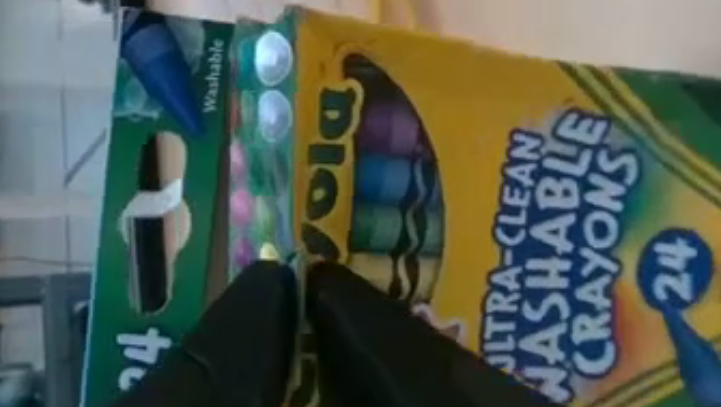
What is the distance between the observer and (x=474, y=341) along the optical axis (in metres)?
0.117

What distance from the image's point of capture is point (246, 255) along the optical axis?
0.361ft

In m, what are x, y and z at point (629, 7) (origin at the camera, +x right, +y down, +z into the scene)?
(0.056, -0.042, 0.159)

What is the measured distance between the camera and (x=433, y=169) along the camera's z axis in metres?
0.111

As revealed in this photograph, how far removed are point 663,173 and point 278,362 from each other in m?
0.080

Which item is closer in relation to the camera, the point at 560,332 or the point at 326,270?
the point at 326,270

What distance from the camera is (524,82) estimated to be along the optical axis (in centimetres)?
11.7

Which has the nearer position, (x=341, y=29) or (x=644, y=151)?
(x=341, y=29)

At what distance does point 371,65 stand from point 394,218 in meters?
0.023

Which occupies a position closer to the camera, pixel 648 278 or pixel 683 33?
pixel 648 278

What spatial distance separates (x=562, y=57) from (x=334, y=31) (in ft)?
0.287

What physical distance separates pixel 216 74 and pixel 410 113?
1.33 inches

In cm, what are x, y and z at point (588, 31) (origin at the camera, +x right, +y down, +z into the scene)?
(5.1, -3.9, 16.8)

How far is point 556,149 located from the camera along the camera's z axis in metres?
0.121

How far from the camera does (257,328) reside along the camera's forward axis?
0.265ft

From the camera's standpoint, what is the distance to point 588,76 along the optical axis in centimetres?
12.2

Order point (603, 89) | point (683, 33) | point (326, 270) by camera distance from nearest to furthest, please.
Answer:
point (326, 270) → point (603, 89) → point (683, 33)

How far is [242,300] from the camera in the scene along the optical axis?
0.089 metres

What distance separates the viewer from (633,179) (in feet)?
0.418

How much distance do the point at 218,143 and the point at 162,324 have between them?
33 mm

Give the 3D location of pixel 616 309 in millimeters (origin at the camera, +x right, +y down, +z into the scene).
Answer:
(42, 18, 128)

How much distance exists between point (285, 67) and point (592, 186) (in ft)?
0.186

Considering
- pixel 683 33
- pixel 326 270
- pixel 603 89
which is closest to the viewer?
pixel 326 270
